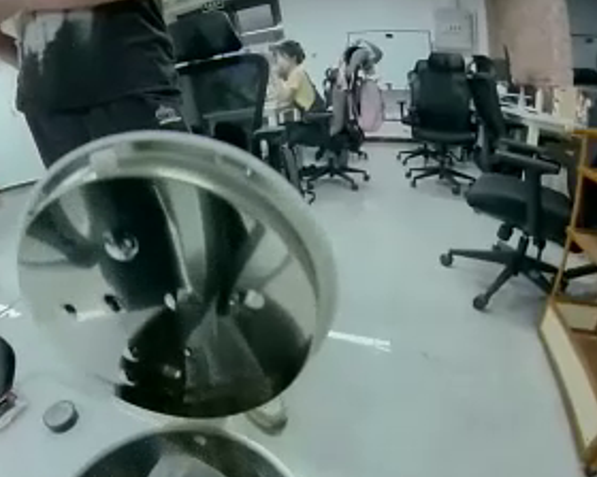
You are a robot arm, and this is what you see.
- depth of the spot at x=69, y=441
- 31.6 centimeters
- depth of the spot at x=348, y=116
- 286.3 centimeters
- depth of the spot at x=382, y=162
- 414.7 centimeters
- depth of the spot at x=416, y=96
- 346.9 centimeters
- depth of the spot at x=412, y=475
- 73.3 centimeters
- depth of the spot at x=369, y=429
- 86.4 centimeters
